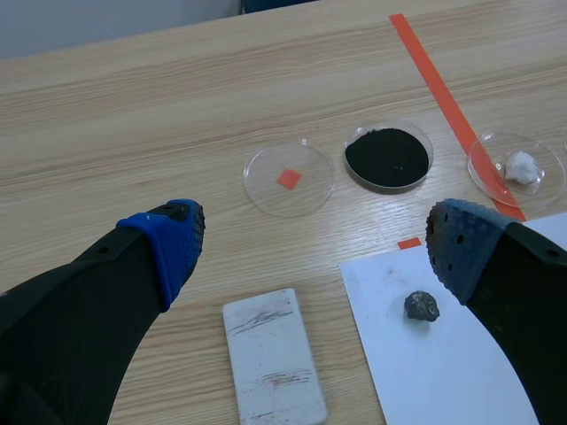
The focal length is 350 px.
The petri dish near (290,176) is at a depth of 35.5 centimeters.
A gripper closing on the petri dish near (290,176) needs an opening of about 9.1 centimeters.
